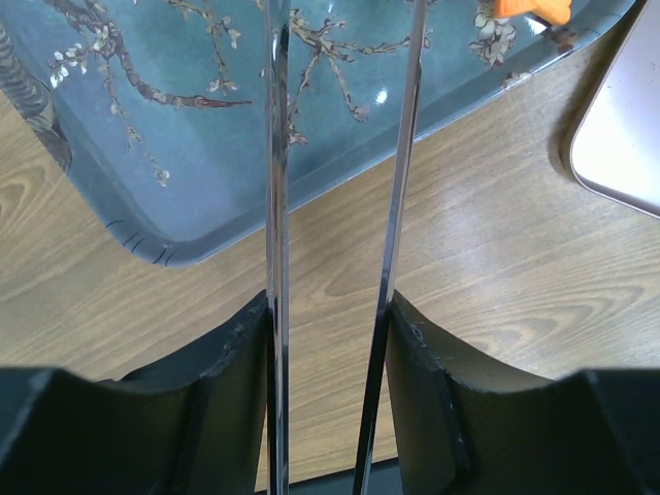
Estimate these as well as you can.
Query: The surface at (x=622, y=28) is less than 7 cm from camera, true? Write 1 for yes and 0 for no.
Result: 0
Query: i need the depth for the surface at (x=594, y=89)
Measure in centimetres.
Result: The surface at (x=594, y=89) sits about 18.5 cm away.
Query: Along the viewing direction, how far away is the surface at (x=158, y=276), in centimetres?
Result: Estimated at 27.7 cm.
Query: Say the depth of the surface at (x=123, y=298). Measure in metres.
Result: 0.290 m, roughly.
